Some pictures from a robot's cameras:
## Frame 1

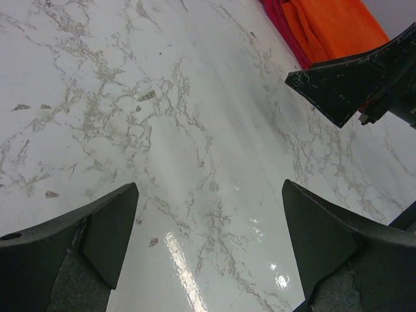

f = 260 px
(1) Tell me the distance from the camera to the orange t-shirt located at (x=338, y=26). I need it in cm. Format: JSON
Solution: {"answer_cm": 47}
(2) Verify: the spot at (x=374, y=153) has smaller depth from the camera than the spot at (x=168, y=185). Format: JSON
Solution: {"answer": false}
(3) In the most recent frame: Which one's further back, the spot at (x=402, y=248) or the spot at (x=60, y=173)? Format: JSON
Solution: {"answer": "spot at (x=60, y=173)"}
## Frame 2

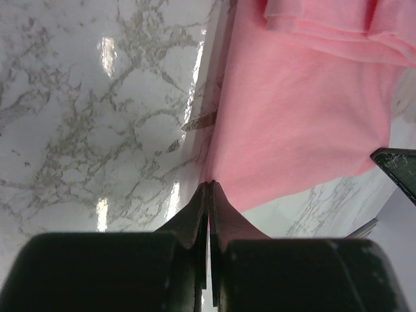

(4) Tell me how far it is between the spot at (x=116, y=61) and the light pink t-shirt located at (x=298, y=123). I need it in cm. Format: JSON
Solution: {"answer_cm": 12}
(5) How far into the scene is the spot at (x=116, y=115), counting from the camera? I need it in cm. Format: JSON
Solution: {"answer_cm": 11}
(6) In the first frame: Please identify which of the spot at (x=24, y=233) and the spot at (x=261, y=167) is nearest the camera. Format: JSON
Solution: {"answer": "spot at (x=24, y=233)"}
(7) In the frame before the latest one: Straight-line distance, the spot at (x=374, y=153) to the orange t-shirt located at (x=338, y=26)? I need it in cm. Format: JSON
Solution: {"answer_cm": 25}
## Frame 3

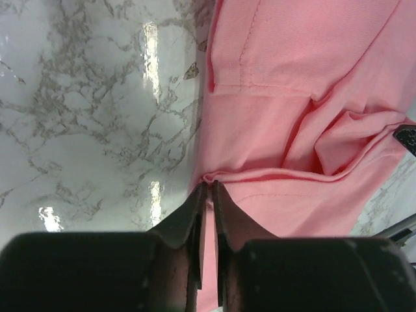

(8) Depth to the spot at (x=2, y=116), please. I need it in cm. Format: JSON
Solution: {"answer_cm": 9}
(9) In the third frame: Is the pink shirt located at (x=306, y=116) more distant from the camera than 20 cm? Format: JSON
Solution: {"answer": false}
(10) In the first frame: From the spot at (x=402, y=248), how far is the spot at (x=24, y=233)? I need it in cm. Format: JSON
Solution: {"answer_cm": 10}
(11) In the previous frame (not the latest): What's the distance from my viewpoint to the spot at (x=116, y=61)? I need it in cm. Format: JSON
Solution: {"answer_cm": 10}
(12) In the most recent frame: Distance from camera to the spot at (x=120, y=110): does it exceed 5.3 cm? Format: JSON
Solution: {"answer": true}
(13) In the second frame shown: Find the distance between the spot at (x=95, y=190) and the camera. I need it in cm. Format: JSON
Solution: {"answer_cm": 12}
